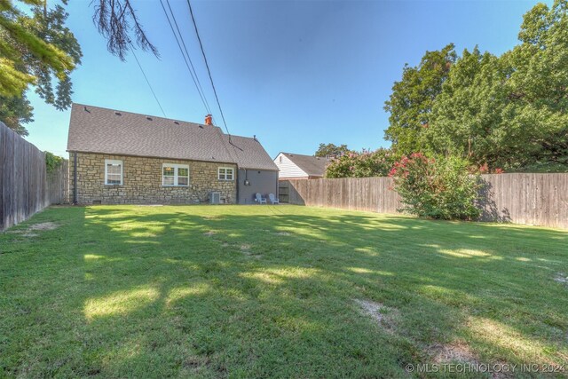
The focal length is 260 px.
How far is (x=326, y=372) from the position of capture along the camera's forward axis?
1.42 metres

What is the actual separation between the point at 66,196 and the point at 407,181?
15.2m

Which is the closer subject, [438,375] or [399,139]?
[438,375]

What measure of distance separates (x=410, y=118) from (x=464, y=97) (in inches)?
230

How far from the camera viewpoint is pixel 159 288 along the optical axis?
97.6 inches

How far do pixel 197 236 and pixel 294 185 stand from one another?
13400mm

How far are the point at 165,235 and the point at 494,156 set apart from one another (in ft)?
54.0

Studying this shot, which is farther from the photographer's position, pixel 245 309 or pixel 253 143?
pixel 253 143

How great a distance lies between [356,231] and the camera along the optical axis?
6184 mm

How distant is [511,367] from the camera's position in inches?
59.2

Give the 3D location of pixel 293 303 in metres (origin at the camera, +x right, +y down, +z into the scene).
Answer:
(0.08, 0.96, 2.24)

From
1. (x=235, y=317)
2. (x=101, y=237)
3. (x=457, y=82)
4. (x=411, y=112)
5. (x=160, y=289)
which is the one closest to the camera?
(x=235, y=317)

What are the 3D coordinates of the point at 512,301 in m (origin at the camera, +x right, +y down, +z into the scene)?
(2.03, 0.99, 2.35)

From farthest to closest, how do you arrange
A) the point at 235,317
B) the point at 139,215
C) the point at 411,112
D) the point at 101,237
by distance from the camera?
1. the point at 411,112
2. the point at 139,215
3. the point at 101,237
4. the point at 235,317

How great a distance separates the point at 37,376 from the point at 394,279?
9.51 ft

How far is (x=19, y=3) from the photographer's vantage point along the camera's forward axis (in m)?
4.54

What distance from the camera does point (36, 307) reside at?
6.73 feet

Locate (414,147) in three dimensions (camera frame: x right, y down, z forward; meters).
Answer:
(8.94, -2.87, 18.12)

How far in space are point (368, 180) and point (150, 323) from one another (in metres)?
12.1

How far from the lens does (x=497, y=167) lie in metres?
14.4

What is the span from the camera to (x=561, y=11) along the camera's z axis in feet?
40.9

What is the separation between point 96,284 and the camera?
8.29ft

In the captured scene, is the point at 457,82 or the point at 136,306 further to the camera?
the point at 457,82
